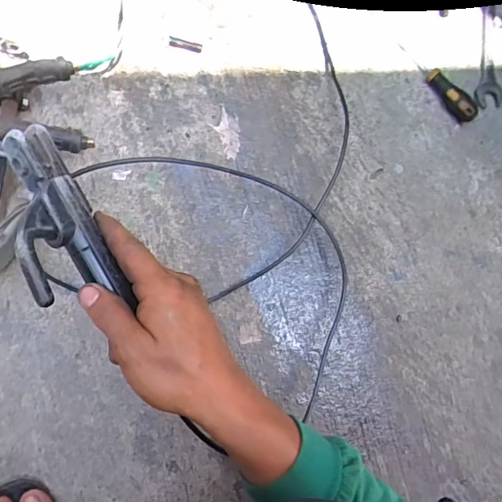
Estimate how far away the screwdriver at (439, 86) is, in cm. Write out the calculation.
Opposite edges: (397, 42), (477, 115)
Physical size across the line of sight ~ 13.3 cm
Size in pixels = sqrt((477 - 397)**2 + (115 - 42)**2) = 108 px
Focal length ~ 450 px
Distance = focal length * physical size / size in pixels = 450 * 13.3 / 108 = 55.4 cm
